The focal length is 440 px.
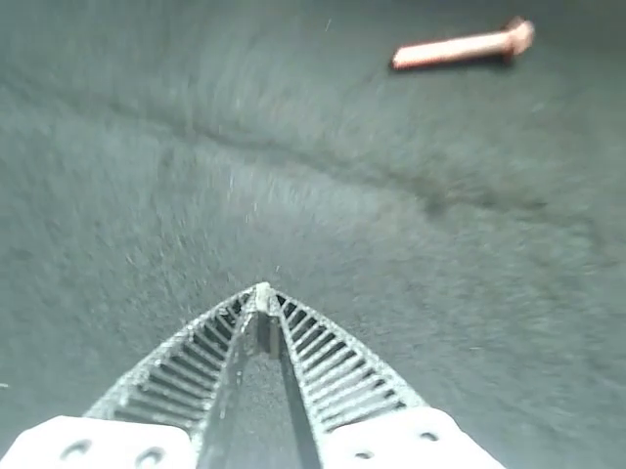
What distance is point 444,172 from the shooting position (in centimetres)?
21.1

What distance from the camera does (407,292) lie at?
19.3 centimetres

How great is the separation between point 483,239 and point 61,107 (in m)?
0.199

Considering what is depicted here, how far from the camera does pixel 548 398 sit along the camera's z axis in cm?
18.8

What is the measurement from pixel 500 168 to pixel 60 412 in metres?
0.215

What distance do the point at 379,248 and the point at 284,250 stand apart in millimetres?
42

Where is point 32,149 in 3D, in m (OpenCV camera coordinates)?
(-0.116, -0.033, 0.190)

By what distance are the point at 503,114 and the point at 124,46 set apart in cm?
18.7

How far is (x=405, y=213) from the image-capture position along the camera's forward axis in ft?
0.665

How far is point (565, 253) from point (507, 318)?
45mm

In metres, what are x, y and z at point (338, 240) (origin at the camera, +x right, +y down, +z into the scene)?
(0.016, 0.006, 0.195)

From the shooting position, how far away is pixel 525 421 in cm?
18.4

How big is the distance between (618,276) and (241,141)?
0.612 feet

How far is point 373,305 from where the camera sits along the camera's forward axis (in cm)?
18.9

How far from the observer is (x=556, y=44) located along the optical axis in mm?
241

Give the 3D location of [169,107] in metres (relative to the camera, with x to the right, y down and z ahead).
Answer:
(-0.061, -0.054, 0.203)

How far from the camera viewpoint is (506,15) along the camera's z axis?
0.796 feet

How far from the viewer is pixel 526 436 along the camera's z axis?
0.599 ft
